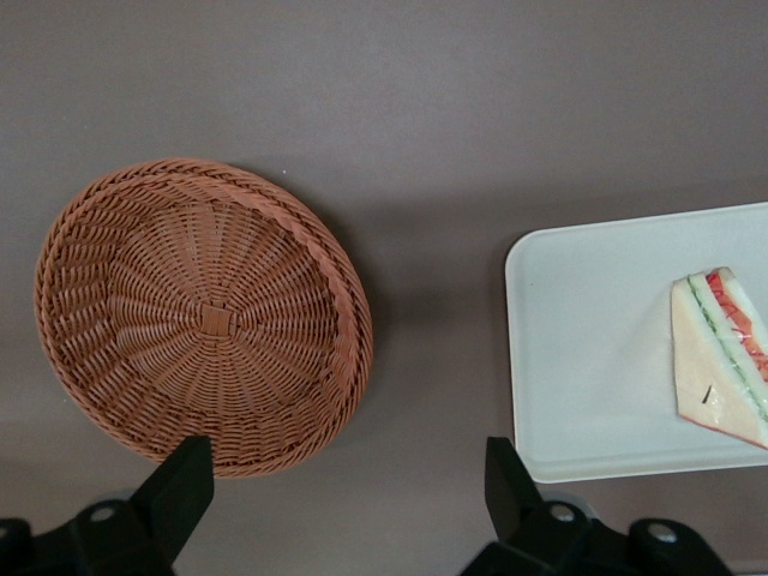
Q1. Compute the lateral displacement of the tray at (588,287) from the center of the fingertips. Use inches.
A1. 7.8 in to the right, more or less.

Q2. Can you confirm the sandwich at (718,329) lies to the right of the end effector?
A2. Yes.

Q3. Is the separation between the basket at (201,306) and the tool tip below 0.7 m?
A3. Yes.

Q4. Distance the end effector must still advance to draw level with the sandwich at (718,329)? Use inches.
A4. 8.8 in from the fingertips.

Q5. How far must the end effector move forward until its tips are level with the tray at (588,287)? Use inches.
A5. About 10.4 in.

